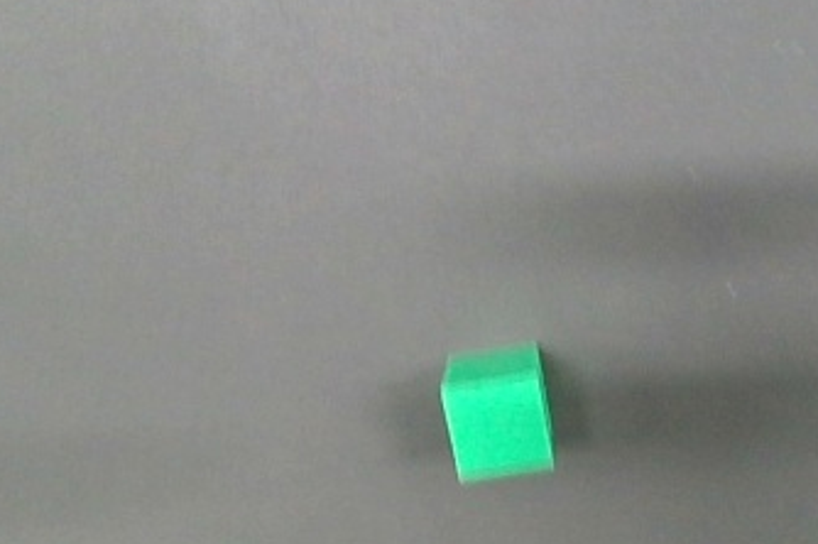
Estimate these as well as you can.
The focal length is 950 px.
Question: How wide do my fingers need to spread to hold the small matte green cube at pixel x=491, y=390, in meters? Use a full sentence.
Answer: From the image, the width of the small matte green cube at pixel x=491, y=390 is estimated at 0.036 meters.

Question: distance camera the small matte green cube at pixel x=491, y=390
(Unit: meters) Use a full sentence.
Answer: The camera sees the small matte green cube at pixel x=491, y=390 at a depth of 0.338 meters.

